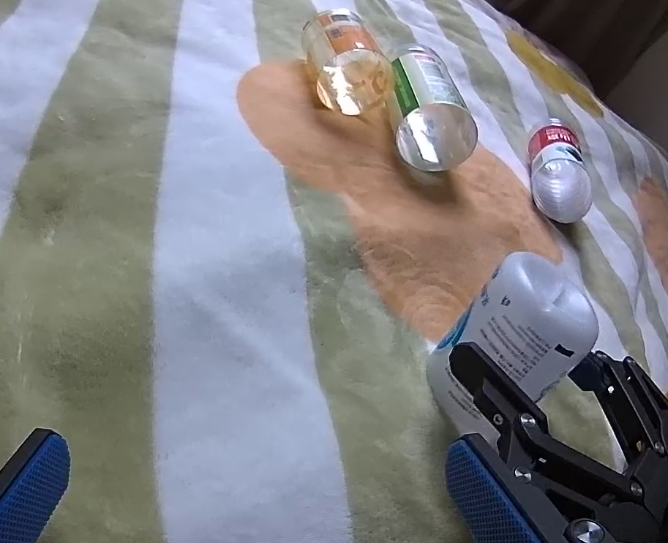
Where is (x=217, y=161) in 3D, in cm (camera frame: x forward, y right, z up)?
(24.0, -6.3, 6.2)

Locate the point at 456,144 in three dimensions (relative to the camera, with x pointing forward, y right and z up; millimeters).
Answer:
(323, 94, 95)

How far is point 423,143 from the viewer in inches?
12.58

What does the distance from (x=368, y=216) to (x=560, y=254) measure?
20.0 centimetres

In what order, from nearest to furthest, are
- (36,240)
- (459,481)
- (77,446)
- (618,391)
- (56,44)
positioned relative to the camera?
1. (459,481)
2. (77,446)
3. (36,240)
4. (618,391)
5. (56,44)

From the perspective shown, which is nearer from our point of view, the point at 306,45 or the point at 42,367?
the point at 42,367

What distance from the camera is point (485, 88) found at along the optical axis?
20.44 inches

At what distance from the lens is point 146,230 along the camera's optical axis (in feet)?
0.634

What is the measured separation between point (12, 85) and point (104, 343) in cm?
18.9

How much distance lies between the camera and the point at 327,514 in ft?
0.511

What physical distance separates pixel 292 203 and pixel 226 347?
9.8 cm

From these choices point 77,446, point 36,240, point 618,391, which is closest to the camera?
point 77,446

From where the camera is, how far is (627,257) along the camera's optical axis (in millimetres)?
444

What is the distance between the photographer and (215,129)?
0.257 m

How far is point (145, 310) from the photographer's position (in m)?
0.170

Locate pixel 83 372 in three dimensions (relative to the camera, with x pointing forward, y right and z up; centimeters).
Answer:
(14.3, -9.0, -3.6)

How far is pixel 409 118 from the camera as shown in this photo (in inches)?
12.11

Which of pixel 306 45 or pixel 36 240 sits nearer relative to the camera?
pixel 36 240

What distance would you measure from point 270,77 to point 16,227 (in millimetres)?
224

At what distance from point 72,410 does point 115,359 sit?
1.03 inches

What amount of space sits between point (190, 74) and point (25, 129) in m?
0.126

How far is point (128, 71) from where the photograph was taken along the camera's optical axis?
0.849 ft

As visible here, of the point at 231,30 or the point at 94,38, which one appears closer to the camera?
the point at 94,38
